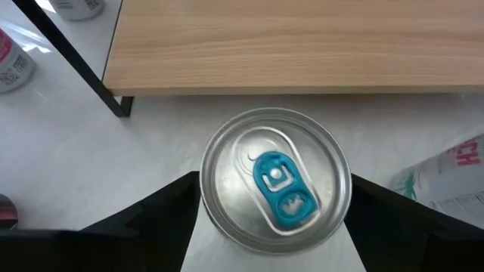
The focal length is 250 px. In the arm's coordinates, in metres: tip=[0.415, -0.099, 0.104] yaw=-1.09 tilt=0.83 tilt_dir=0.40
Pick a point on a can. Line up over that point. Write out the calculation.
Can: pixel (276, 174)
Going straight down, the gripper lands at: (266, 180)
Error right in the image: about -0.001 m
Error up in the image: about -0.007 m, ignoring height (the point only appears above the landing spot because of the viewpoint)
Image right, in the arm's axes = (cos(yaw), sin(yaw)) = (cos(-1.09), sin(-1.09)) = (0.462, -0.887)
Image up, in the arm's axes = (-sin(yaw), cos(yaw)) = (0.887, 0.462)
Move = error right * image right + error up * image up = -0.001 * (0.462, -0.887) + (-0.007) * (0.887, 0.462) = (-0.007, -0.002) m
New position = tip + move = (0.415, -0.099) + (-0.007, -0.002) = (0.408, -0.101) m
Distance to move = sqrt((-0.007)^2 + (-0.002)^2) = 0.007 m
Lined up to begin with (within 0.02 m)? 0.007 < 0.02, so yes
